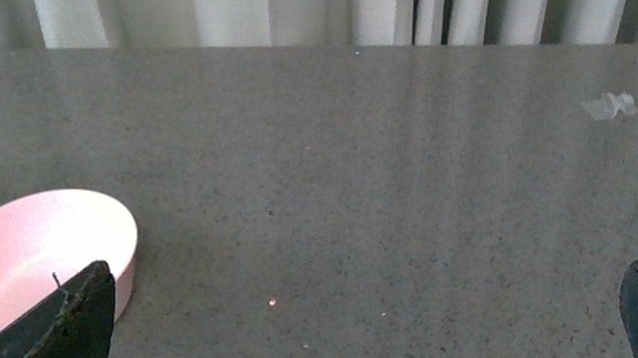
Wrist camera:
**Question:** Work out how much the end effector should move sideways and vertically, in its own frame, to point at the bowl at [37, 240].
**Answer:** Go 19.8 centimeters to the left and 19.5 centimeters down.

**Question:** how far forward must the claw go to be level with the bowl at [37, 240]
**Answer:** Something like 24.7 centimeters.

